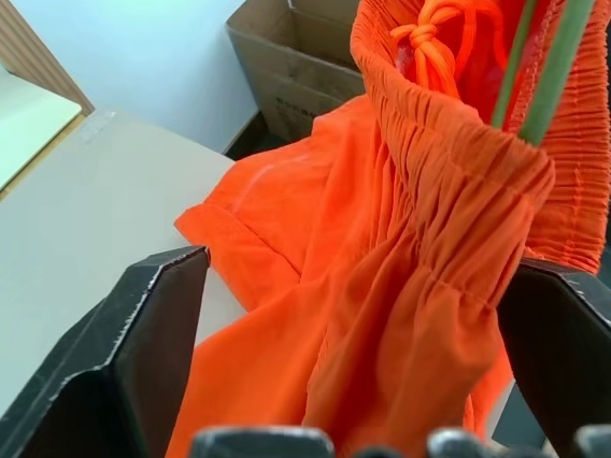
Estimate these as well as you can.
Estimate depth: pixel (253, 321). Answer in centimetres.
23.6 centimetres.
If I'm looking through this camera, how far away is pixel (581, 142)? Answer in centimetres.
10.3 centimetres.
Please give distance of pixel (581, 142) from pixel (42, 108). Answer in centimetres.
50.5 centimetres.
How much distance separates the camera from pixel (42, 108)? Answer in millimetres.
452 millimetres.
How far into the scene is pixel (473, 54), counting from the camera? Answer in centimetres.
12.4 centimetres.
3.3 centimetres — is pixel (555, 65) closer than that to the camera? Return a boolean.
False
